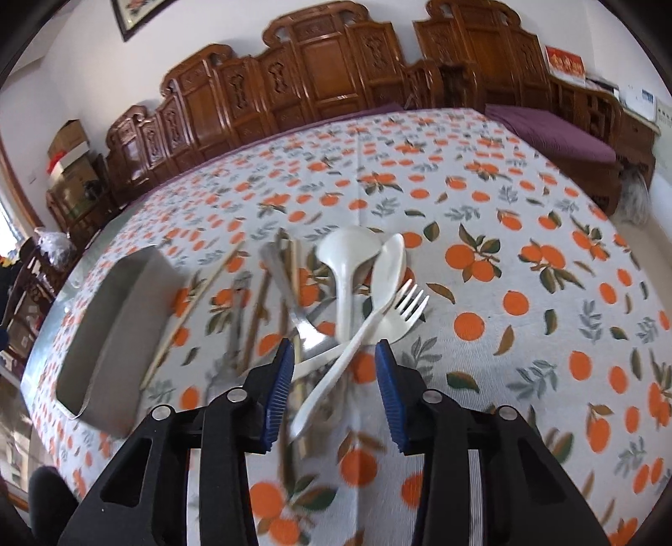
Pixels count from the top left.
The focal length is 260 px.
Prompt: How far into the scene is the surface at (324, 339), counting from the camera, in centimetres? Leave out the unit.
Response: 17.1

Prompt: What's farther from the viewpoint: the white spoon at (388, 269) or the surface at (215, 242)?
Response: surface at (215, 242)

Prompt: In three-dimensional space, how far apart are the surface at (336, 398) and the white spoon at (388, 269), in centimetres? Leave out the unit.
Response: 9.5

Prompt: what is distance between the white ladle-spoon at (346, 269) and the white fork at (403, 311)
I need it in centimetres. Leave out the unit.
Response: 5.2

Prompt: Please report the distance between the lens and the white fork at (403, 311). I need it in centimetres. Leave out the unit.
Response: 16.5

